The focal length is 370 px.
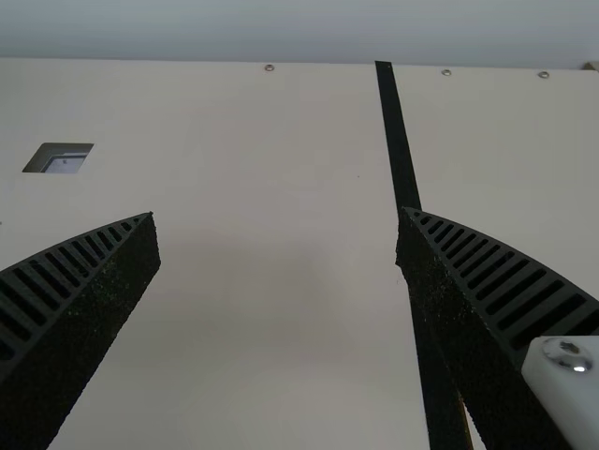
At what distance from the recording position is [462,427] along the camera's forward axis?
9.42 inches

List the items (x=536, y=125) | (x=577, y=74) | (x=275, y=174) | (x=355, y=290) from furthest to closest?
(x=577, y=74) > (x=536, y=125) > (x=275, y=174) > (x=355, y=290)

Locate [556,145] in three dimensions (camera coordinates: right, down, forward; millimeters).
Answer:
(291, -90, 414)

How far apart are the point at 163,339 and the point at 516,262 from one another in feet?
0.861

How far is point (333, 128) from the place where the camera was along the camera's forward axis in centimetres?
44.0

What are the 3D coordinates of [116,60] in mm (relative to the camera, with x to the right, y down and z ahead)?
(-284, -253, 562)

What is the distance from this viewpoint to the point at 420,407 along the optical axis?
24.8 centimetres

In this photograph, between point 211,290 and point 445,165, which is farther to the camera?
point 445,165

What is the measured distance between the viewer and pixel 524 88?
1.583 feet

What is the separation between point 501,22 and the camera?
536 millimetres

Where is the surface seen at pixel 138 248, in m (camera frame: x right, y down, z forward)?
(-0.048, 0.007, 0.109)

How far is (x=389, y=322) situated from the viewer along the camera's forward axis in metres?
0.287

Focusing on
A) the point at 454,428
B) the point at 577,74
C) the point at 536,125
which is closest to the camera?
the point at 454,428

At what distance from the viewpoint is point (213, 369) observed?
0.265 metres

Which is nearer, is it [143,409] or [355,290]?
[143,409]

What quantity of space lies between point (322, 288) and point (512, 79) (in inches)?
16.38

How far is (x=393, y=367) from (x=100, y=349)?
22.2 cm

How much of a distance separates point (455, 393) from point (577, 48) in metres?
0.582

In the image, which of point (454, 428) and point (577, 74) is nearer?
point (454, 428)

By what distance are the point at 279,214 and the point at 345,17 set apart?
365 mm

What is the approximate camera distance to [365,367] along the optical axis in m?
0.265

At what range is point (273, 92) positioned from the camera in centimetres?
49.3

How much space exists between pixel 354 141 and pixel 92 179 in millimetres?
293
